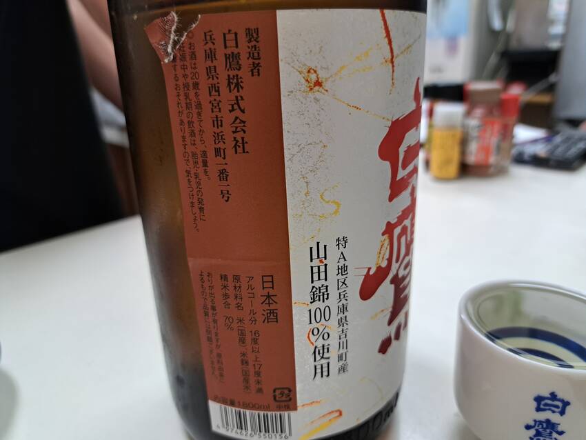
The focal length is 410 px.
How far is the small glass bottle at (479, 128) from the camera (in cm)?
57.6
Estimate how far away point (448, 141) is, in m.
0.545
